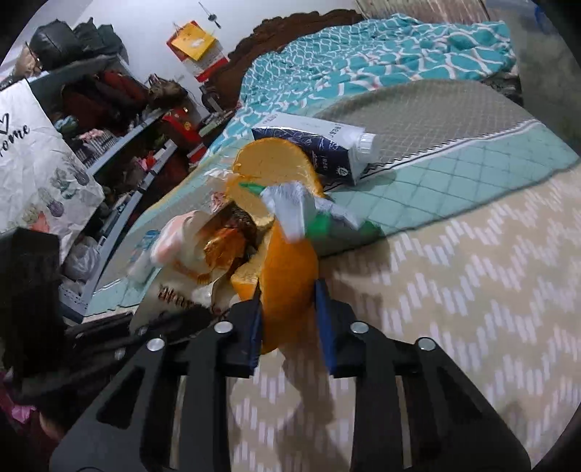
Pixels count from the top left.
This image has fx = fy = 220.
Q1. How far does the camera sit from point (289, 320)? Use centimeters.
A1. 10.7 centimeters

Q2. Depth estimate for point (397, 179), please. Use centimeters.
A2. 18.9 centimeters

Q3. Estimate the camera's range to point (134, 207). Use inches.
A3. 47.5 inches

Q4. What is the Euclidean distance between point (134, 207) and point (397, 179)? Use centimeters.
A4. 152.0 centimeters

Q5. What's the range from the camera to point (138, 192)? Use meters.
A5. 1.270 meters

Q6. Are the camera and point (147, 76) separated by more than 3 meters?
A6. Nope

